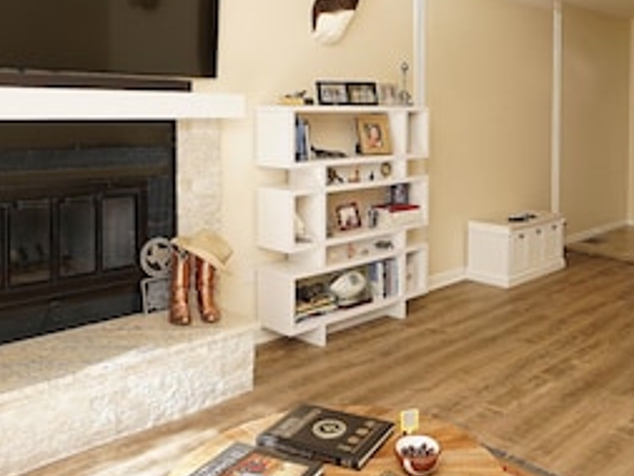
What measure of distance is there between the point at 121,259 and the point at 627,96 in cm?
575

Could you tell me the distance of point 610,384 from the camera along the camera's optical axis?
10.4 feet

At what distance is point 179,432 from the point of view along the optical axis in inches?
120

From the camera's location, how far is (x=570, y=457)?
257cm

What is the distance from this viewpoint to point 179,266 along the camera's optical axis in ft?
11.1

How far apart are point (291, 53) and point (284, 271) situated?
1286 millimetres

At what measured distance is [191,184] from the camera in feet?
12.0

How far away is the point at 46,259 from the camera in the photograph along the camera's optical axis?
10.8 ft

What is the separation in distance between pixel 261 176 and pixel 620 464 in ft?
7.93

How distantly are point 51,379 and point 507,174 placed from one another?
151 inches

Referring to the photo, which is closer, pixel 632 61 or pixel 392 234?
pixel 392 234

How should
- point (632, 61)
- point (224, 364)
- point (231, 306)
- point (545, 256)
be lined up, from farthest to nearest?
point (632, 61), point (545, 256), point (231, 306), point (224, 364)

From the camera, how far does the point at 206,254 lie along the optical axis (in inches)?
133

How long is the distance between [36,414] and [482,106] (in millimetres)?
3710

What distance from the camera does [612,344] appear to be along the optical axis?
3.67 metres

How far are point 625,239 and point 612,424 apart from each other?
4.16 meters

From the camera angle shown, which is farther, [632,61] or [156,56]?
[632,61]

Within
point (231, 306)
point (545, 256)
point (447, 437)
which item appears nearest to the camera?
point (447, 437)

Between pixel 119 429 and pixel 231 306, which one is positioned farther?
pixel 231 306

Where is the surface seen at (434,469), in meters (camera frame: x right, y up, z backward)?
(0.32, -0.59, -1.82)

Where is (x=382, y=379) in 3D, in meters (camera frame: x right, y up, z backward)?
(0.35, -0.68, -3.42)

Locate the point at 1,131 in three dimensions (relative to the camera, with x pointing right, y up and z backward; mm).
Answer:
(-1296, 476, -3043)

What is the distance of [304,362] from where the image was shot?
3.75 m
